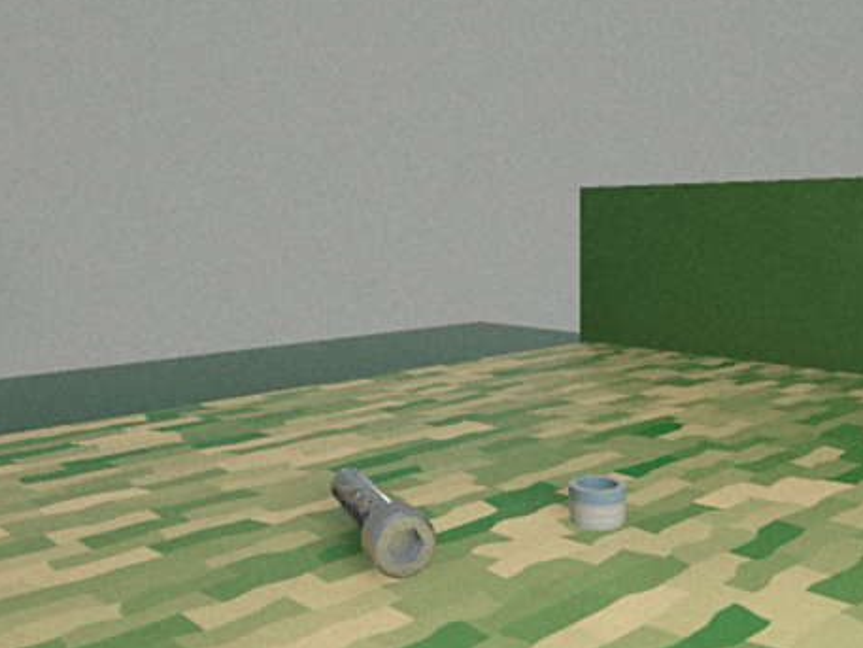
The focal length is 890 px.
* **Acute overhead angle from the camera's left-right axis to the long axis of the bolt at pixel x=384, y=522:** 70 deg
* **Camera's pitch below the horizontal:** 7 deg
